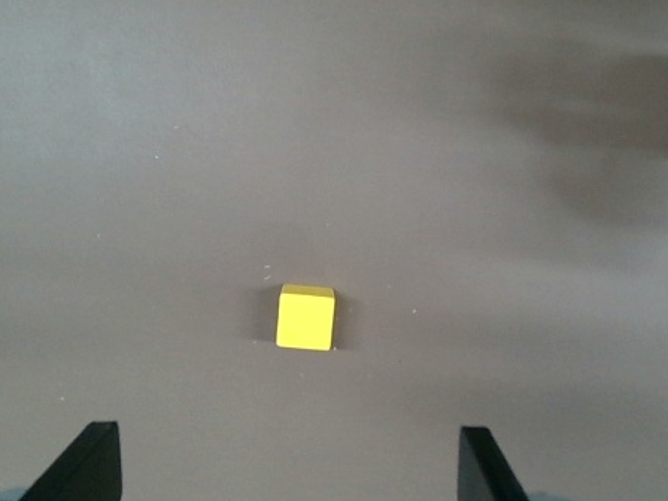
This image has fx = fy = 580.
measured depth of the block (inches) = 21.0
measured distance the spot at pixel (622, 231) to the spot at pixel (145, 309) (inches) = 18.8
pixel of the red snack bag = not visible
